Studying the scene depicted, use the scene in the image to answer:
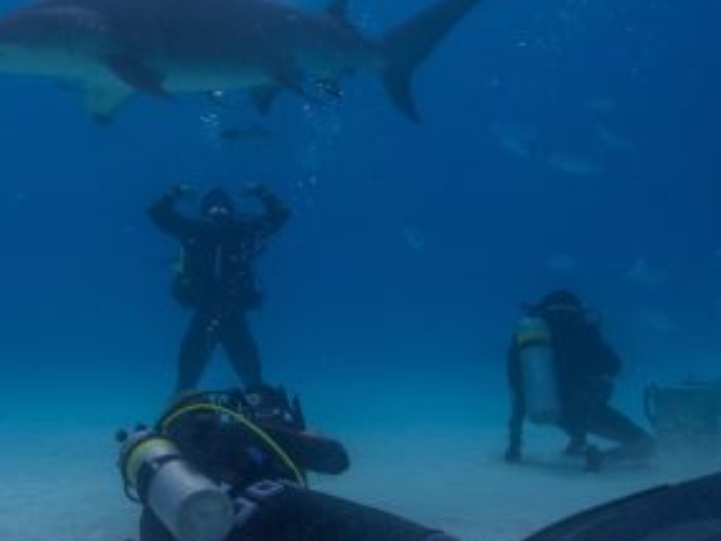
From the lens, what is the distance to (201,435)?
497 centimetres

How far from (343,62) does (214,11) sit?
1.73m

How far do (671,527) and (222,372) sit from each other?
121 ft

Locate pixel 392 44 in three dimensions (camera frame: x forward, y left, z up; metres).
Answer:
(10.68, -0.32, 2.74)

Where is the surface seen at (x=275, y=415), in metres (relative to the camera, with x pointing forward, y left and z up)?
(5.26, 0.55, -0.92)

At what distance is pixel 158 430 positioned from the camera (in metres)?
4.81

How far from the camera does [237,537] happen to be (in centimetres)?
442

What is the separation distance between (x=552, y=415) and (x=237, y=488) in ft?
24.4

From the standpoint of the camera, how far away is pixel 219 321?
12.2 metres

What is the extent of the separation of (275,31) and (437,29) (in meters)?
2.03

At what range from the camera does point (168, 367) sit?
50498 millimetres

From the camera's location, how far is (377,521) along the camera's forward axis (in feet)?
15.0

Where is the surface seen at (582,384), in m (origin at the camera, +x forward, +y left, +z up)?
(12.24, -3.03, -1.62)

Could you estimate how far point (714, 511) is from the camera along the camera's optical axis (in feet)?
14.7

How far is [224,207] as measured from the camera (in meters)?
12.2

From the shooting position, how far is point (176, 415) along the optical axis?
495cm
